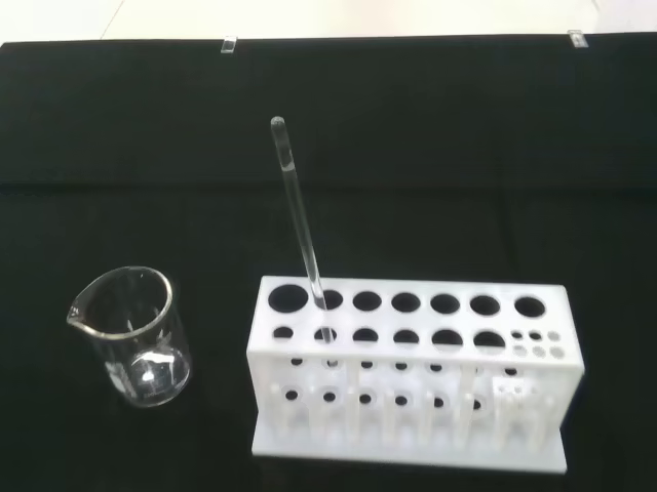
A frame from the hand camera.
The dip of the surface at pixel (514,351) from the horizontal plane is 4°.
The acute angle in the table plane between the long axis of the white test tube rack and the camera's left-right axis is 4°.
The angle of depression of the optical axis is 46°.
